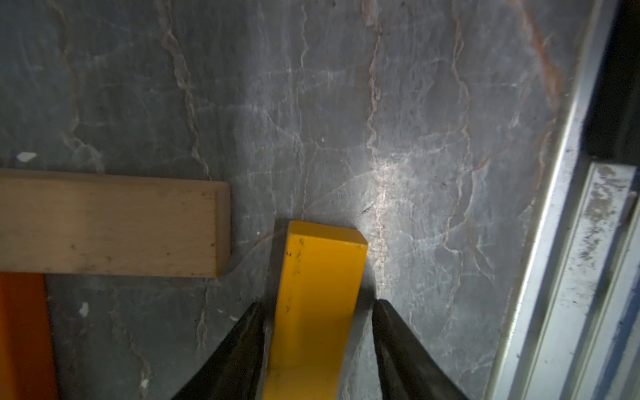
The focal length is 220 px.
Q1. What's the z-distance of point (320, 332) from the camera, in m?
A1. About 0.083 m

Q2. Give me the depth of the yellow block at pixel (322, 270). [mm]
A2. About 79 mm

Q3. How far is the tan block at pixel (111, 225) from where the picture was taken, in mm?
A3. About 74 mm

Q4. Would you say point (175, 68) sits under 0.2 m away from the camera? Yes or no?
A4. Yes

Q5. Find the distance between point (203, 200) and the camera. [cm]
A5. About 7.4 cm

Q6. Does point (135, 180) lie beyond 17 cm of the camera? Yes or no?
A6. No

